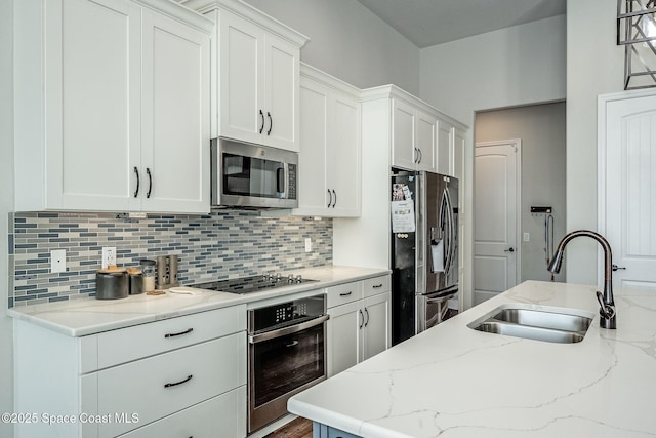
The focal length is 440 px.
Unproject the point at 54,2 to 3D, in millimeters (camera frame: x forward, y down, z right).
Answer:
(1815, -885, -1118)

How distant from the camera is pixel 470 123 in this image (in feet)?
17.0

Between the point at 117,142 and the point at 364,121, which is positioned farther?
the point at 364,121

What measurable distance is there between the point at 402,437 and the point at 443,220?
322cm

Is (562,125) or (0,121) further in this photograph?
(562,125)

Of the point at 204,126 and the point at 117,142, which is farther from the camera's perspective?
the point at 204,126

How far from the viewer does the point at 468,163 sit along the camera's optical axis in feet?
17.0

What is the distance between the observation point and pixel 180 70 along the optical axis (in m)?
2.30

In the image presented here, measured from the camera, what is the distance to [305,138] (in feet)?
10.4

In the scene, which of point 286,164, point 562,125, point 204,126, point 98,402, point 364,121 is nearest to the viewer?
point 98,402

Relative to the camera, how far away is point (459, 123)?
16.3ft

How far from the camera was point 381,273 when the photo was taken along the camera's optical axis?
3500 millimetres

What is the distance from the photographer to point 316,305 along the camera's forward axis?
281 centimetres

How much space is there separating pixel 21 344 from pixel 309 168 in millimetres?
1977

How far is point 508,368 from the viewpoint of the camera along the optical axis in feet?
4.02

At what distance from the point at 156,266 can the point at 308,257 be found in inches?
56.8

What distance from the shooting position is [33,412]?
1.89 m

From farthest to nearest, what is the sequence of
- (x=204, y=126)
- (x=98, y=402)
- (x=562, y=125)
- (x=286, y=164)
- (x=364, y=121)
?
(x=562, y=125)
(x=364, y=121)
(x=286, y=164)
(x=204, y=126)
(x=98, y=402)

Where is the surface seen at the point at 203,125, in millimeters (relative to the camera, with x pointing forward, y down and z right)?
(2418, -508, -679)

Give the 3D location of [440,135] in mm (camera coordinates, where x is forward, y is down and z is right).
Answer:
(4543, -850, 1149)

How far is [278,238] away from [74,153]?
1.71 metres

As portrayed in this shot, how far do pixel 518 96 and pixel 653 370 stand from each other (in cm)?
424

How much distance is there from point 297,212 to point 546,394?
2.18 m
